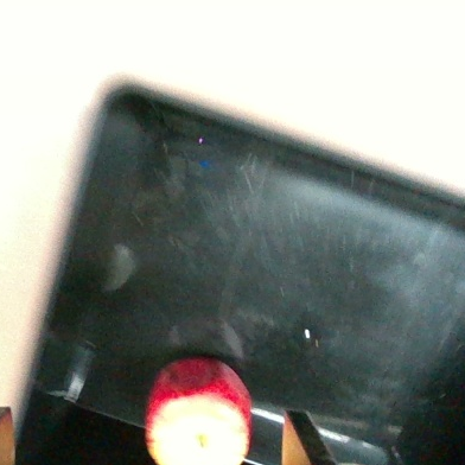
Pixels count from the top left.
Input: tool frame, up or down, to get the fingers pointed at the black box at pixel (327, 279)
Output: Up.
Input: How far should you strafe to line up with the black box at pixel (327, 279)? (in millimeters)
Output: 114 millimeters right.
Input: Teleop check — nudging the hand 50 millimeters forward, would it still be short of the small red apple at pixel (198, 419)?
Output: Yes.
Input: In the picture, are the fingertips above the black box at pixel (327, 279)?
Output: No.
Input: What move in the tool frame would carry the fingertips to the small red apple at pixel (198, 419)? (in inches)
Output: 0.9 inches right, 1.8 inches down, 4.5 inches forward.
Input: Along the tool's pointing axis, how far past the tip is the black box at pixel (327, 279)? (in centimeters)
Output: 15.5 centimeters.
